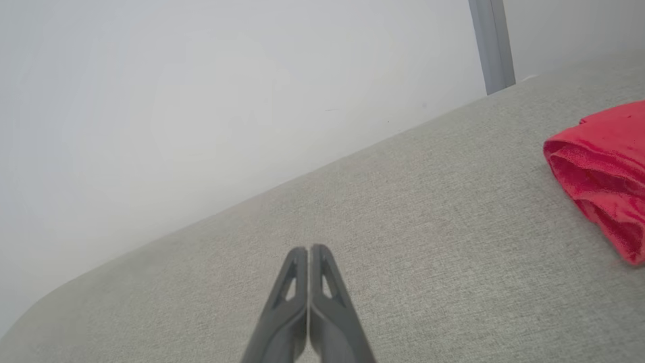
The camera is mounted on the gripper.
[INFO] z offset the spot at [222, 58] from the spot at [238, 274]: 20.0 centimeters.
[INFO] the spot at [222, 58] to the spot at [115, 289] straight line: 38.3 centimeters.
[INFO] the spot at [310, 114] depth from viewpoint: 59.3 centimeters.
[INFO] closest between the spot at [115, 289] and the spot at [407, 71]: The spot at [115, 289].
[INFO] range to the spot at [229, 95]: 55.1 centimeters.
